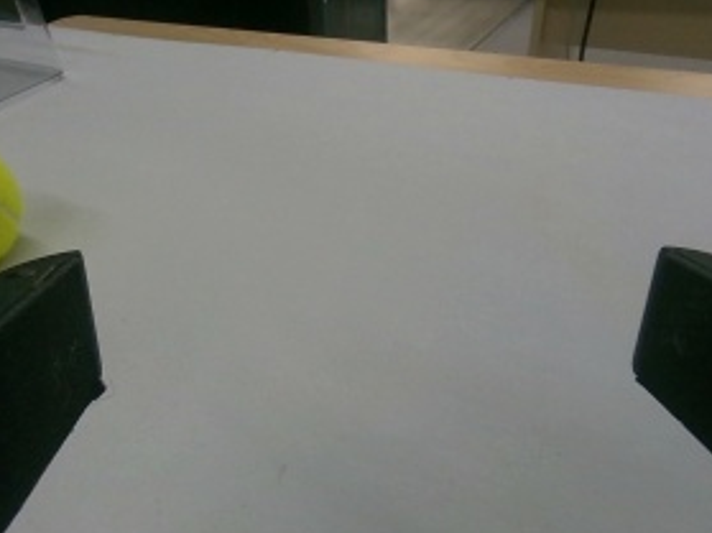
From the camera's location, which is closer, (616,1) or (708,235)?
(708,235)

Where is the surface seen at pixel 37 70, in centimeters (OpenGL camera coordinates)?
(-26.1, 16.1, -44.0)

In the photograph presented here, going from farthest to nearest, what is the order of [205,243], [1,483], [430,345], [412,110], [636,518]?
[412,110] → [205,243] → [430,345] → [636,518] → [1,483]

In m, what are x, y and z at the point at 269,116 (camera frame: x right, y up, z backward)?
(-0.060, 0.103, -0.381)

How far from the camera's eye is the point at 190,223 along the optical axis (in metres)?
0.284

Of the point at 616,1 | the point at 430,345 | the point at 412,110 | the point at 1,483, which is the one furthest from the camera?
the point at 616,1

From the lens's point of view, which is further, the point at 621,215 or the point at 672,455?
the point at 621,215

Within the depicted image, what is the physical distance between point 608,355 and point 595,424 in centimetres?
3.1

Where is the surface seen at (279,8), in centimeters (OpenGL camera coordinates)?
(-21.5, 71.6, -154.5)

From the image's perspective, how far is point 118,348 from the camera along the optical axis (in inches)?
8.53

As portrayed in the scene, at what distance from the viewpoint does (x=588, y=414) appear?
0.183 metres

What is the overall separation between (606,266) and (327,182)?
14.7cm

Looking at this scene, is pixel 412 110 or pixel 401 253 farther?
pixel 412 110

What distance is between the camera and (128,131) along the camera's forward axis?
0.374 meters

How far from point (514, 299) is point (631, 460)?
7.4 centimetres

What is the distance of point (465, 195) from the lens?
0.286m

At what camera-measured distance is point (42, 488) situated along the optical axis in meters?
0.170

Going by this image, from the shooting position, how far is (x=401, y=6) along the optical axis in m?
3.023

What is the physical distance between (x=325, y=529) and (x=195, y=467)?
4.7 centimetres

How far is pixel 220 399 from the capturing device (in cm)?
19.5

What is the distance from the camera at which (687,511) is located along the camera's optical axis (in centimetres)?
15.6

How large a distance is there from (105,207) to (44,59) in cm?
22.8

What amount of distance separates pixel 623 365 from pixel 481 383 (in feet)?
0.165
